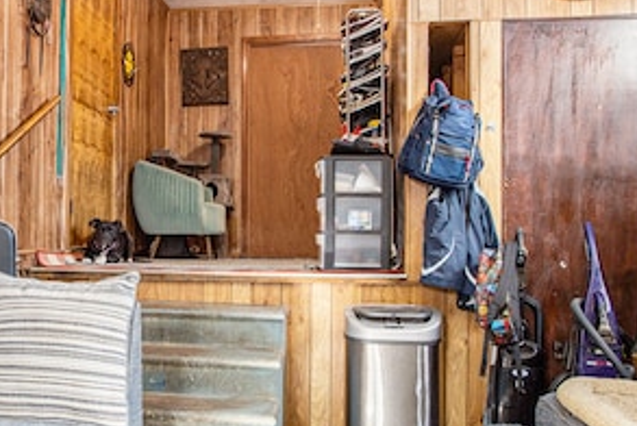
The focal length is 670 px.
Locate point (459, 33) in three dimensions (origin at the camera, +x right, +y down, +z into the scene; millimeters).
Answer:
(781, -1031, 4091)

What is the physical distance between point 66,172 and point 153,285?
46.5 inches

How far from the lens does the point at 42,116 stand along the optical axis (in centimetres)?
363

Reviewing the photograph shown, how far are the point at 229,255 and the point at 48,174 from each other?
9.61 feet

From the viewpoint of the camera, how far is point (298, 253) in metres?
6.85

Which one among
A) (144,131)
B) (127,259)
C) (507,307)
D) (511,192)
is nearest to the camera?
(507,307)

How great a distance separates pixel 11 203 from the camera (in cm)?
341

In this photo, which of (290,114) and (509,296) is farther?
(290,114)

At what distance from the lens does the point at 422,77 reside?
3752 millimetres

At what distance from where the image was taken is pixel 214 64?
6.84m

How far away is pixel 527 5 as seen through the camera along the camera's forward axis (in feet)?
12.2

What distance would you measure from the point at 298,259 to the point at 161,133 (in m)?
1.93

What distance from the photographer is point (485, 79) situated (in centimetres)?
369

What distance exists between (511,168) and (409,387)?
127 centimetres

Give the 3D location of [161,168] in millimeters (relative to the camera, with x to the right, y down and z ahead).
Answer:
(-1330, -374, 5517)

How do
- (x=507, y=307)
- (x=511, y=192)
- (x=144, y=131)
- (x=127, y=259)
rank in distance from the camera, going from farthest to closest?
(x=144, y=131), (x=127, y=259), (x=511, y=192), (x=507, y=307)

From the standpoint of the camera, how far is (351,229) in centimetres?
394

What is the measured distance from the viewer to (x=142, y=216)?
18.2ft

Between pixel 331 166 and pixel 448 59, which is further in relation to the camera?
pixel 448 59

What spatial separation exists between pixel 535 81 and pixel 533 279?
3.32ft

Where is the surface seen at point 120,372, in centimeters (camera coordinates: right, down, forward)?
(-60, 49, 196)

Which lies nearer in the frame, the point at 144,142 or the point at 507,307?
the point at 507,307

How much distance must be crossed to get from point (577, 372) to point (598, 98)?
1391 mm
